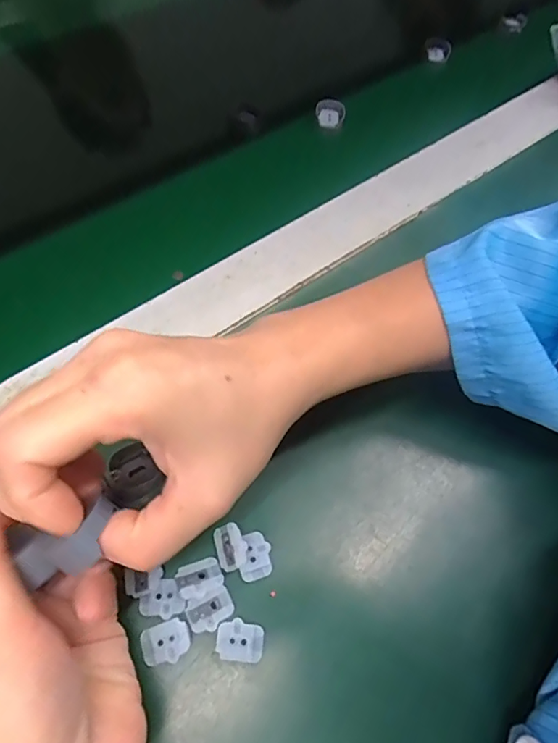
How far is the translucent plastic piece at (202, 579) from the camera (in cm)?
23.8
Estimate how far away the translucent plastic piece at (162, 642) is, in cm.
22.5
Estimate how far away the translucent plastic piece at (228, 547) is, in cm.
24.4
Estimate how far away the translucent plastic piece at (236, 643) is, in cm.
22.8
